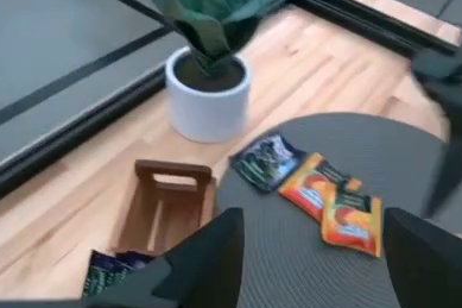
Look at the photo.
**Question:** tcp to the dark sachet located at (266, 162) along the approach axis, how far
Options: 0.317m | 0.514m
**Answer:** 0.317m

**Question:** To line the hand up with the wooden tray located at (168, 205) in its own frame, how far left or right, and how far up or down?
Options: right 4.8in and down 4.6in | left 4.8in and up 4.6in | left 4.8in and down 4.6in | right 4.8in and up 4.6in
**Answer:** left 4.8in and down 4.6in

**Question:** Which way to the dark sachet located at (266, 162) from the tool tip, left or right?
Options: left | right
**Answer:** left

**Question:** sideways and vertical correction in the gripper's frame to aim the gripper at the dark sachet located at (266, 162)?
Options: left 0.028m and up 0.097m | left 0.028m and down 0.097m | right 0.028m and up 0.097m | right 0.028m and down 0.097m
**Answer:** left 0.028m and down 0.097m

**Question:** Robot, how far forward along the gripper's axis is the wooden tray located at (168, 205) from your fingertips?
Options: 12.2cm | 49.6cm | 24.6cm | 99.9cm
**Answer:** 24.6cm

